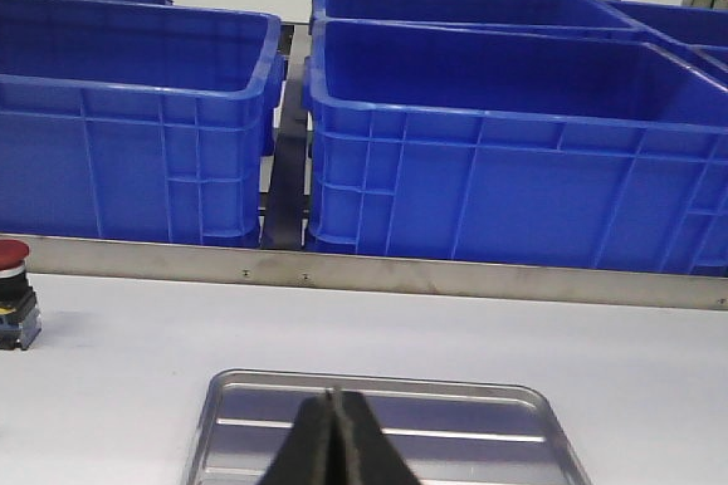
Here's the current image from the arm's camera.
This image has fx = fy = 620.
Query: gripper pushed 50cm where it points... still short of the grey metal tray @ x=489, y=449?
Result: No.
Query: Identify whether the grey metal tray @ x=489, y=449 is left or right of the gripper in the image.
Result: From what I can see, right.
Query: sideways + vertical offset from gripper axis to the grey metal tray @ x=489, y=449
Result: Shift 10.3cm right and 17.5cm down.
